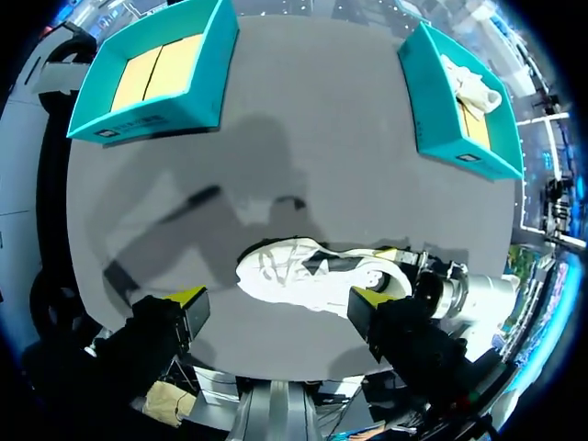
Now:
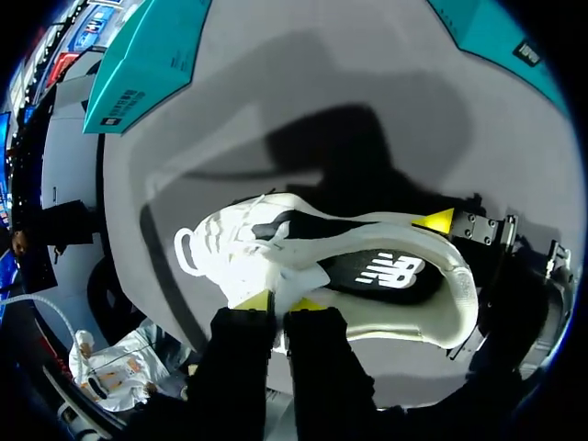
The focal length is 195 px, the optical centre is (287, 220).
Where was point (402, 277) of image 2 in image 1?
[371, 281]
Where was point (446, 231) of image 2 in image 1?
[393, 259]
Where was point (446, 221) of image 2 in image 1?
[393, 255]
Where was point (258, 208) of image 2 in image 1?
[300, 249]
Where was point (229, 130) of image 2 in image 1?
[263, 187]
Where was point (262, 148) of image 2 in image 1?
[290, 207]
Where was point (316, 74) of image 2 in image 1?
[332, 163]
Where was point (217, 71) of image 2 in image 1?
[250, 127]
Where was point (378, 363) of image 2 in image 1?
[354, 336]
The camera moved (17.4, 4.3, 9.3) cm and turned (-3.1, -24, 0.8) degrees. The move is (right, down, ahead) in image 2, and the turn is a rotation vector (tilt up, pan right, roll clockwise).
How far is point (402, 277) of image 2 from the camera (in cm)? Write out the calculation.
In image 1: (371, 281)
Lens distortion: too large to triangulate
Depth by eye ~ 14.0 cm
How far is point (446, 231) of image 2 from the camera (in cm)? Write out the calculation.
In image 1: (393, 259)
Lens distortion: too large to triangulate
Depth by eye ~ 11.2 cm
